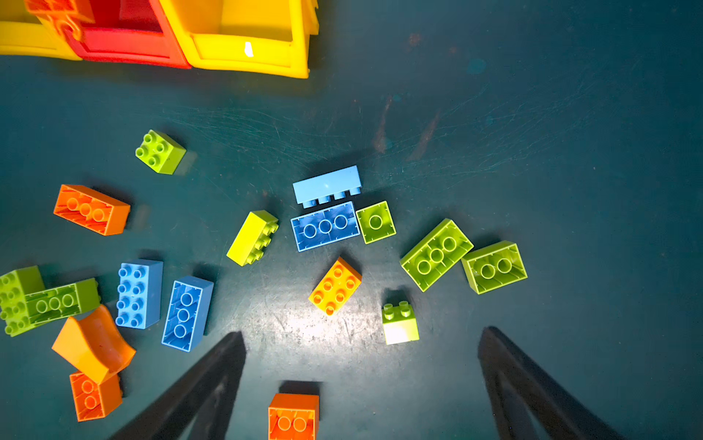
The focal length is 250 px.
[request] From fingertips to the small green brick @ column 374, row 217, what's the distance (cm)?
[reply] about 16.1 cm
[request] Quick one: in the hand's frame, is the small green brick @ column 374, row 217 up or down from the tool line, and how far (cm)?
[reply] down by 3.6 cm
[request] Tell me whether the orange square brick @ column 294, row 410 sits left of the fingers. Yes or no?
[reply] yes
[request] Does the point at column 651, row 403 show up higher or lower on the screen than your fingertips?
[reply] lower
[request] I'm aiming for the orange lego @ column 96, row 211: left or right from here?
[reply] left
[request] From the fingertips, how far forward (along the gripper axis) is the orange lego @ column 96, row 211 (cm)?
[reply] about 17.5 cm
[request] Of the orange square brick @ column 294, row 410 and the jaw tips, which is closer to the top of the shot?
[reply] the jaw tips
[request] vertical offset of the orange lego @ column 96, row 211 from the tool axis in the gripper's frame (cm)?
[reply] down by 4.0 cm
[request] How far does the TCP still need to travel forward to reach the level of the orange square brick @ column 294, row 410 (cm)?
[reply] about 7.3 cm
